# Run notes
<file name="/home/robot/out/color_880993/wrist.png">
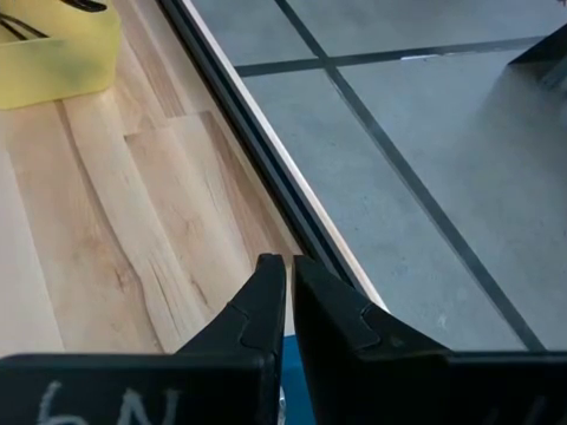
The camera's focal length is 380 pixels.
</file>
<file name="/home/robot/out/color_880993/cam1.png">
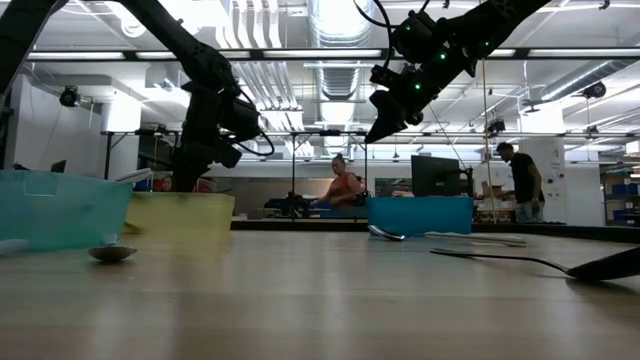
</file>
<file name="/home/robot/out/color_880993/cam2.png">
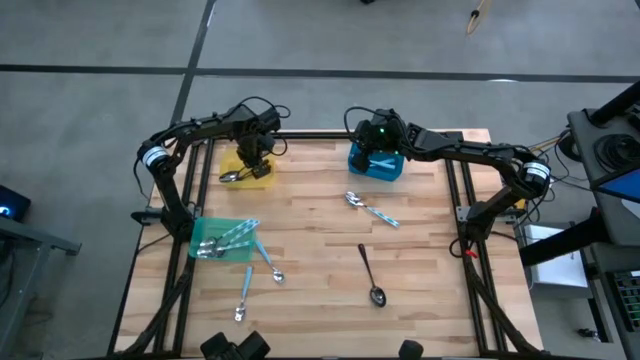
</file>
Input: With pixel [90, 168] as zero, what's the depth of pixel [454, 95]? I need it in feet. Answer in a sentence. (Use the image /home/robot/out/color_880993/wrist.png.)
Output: Compared with pixel [90, 168], pixel [454, 95] is farther from the lens by 5.8 feet.
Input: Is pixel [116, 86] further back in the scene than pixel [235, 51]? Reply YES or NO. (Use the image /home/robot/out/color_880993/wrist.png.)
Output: NO.
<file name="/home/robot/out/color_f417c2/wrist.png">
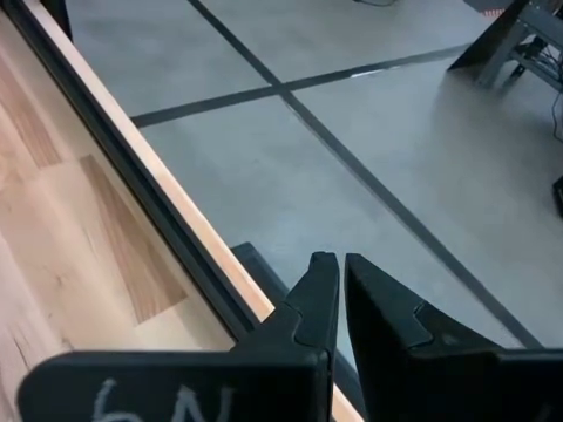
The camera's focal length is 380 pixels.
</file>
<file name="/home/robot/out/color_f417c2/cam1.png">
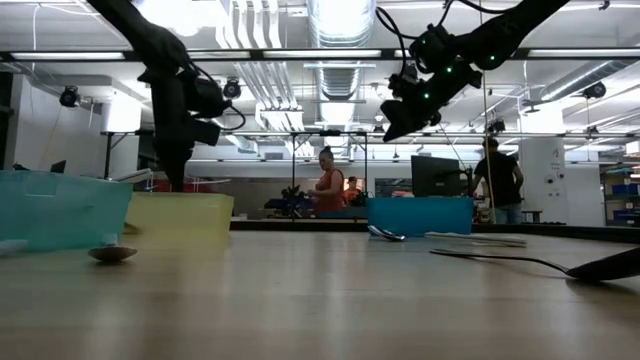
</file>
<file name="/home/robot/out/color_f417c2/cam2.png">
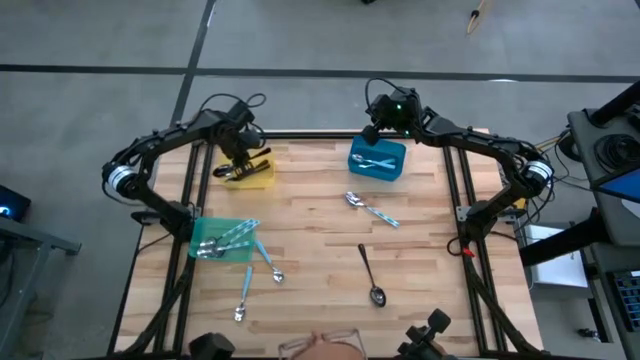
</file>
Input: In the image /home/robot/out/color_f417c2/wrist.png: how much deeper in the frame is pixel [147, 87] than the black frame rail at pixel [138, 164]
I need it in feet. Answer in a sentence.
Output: From the viewpoint, pixel [147, 87] is farther than the black frame rail at pixel [138, 164] by approximately 4.5 feet.
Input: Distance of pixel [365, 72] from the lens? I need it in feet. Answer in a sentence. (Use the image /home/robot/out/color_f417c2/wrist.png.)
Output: Seen from the camera, pixel [365, 72] lies at a depth of 7.3 feet.
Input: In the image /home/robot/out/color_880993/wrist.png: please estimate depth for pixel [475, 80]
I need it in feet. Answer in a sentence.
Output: The distance between the lens and pixel [475, 80] is 7.2 feet.
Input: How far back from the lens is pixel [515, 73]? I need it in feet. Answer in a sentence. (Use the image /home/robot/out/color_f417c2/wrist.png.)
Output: The range from the camera to pixel [515, 73] is 8.8 feet.
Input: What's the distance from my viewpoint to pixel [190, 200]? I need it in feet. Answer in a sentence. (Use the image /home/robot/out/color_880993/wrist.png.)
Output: The camera's distance to pixel [190, 200] comes out to 1.0 feet.
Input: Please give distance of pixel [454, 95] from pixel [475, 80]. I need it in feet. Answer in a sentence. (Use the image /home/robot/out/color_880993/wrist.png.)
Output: A string stretched from pixel [454, 95] to pixel [475, 80] would measure 0.8 feet.
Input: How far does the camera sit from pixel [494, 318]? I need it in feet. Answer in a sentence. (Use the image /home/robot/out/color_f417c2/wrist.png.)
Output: Relative to the camera, pixel [494, 318] sits at a depth of 4.4 feet.
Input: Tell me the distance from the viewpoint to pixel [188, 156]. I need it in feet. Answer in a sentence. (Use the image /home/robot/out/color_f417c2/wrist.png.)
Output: From the look of it, pixel [188, 156] is 5.0 feet from the camera.
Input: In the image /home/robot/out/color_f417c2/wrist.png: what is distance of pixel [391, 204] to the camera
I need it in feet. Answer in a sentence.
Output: Measured from the camera, pixel [391, 204] is 5.2 feet away.
